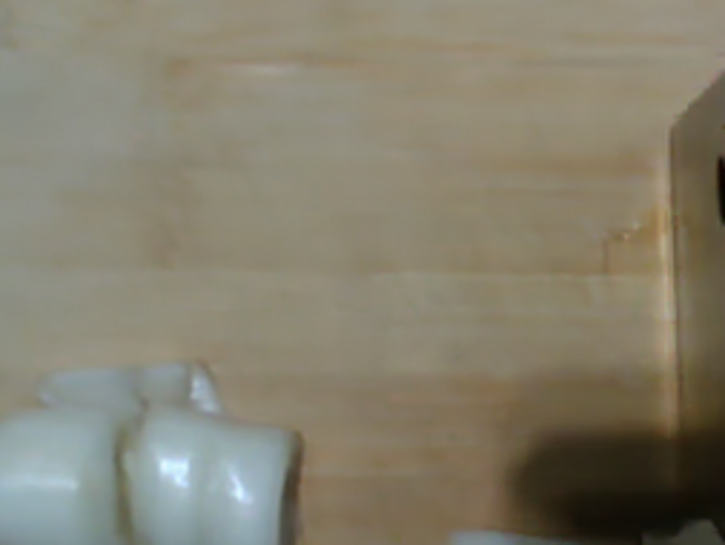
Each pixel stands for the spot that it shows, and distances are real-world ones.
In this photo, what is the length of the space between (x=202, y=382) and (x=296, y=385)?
1.8 cm

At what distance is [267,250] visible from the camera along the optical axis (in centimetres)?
25.0

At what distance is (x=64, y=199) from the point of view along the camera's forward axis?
0.253 metres

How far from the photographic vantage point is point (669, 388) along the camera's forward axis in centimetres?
24.5

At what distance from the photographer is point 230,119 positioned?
25.0cm

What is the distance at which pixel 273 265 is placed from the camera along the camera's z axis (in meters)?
0.250

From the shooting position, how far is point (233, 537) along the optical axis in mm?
239

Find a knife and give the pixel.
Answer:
(717, 311)

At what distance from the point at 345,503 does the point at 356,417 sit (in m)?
0.017

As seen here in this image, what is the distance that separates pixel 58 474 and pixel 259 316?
0.046 metres

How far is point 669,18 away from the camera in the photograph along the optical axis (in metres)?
0.243

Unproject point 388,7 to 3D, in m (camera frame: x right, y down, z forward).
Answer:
(0.005, -0.050, 0.247)

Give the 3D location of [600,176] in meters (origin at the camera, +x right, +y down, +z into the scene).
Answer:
(0.045, -0.018, 0.245)

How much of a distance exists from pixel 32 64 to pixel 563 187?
10.2 cm

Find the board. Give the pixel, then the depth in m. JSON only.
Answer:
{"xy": [282, 153], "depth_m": 0.249}

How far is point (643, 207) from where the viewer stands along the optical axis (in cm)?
24.4
